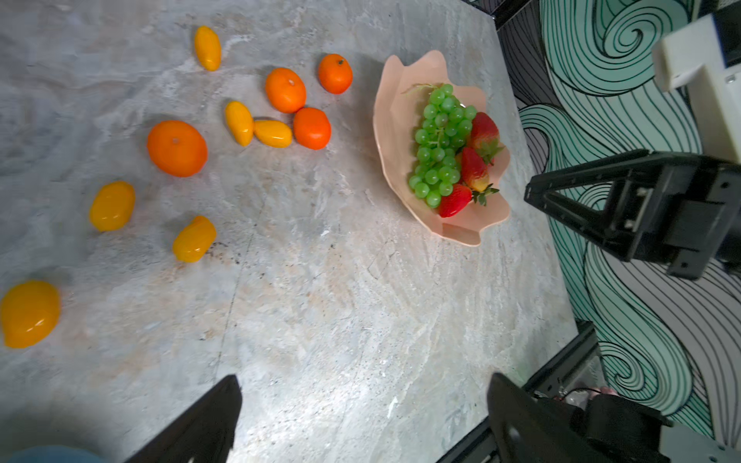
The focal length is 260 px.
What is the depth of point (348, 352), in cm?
28.6
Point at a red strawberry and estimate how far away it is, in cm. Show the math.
Position in the image: (456, 200)
Edges: (440, 215), (467, 187)
Apparent span = sqrt((467 - 440)^2 + (215 - 187)^2) = 39 px
Physical span ≈ 5.1 cm
Distance from the camera = focal length * physical span / apparent span = 260 * 5.1 / 39 = 34.0 cm
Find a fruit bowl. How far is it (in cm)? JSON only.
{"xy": [400, 105], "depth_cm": 35.8}
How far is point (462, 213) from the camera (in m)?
0.373
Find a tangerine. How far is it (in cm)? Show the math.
Position in the image: (176, 143)
Edges: (162, 170), (191, 126)
Apparent span = sqrt((191 - 162)^2 + (170 - 126)^2) = 53 px
Physical span ≈ 4.2 cm
Distance from the camera = focal length * physical span / apparent span = 260 * 4.2 / 53 = 20.6 cm
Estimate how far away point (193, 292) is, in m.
0.225
